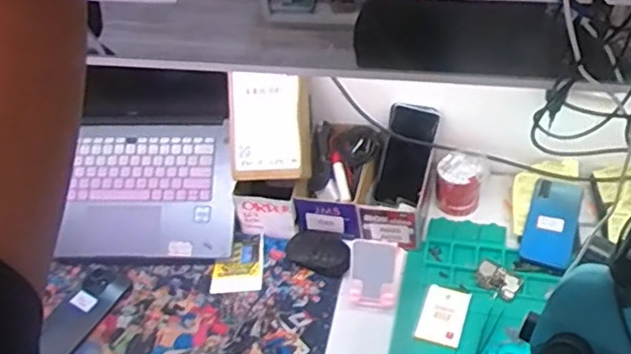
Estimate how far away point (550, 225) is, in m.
0.98
